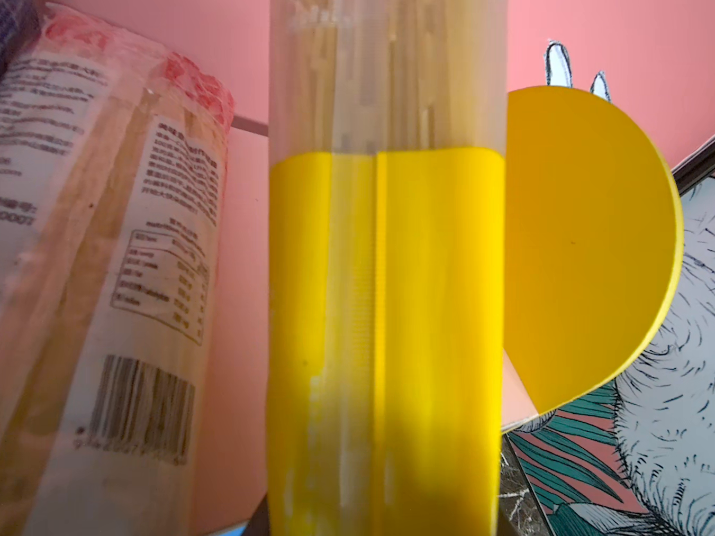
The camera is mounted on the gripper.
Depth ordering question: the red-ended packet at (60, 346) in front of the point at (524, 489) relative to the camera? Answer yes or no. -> yes
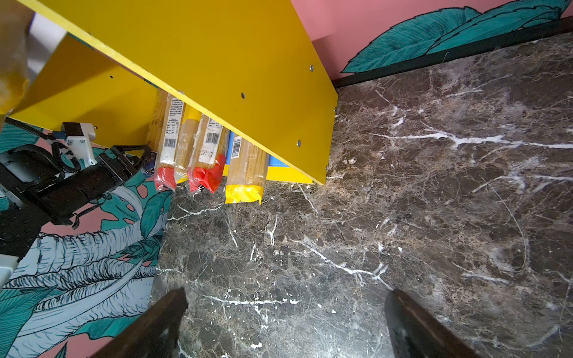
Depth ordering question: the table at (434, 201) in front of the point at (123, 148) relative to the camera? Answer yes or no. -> yes
